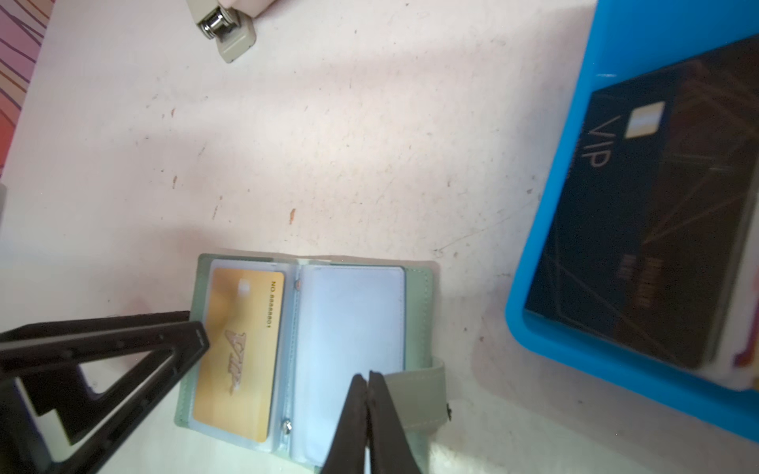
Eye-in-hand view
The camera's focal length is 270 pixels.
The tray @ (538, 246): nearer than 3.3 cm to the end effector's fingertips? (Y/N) N
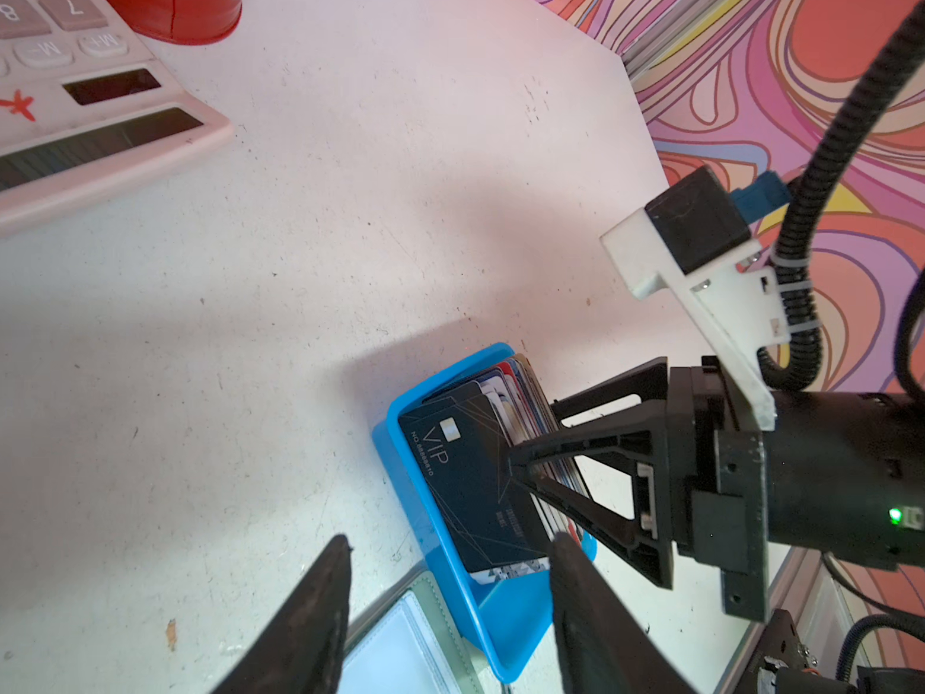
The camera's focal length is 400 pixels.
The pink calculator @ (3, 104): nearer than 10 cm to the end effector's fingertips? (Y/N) N
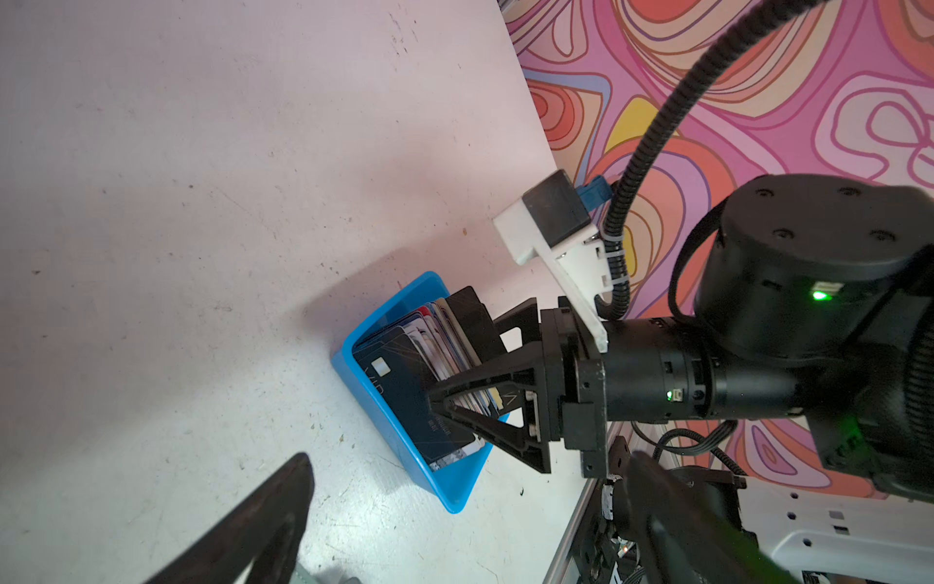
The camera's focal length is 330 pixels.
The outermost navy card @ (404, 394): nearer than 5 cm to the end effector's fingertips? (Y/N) N
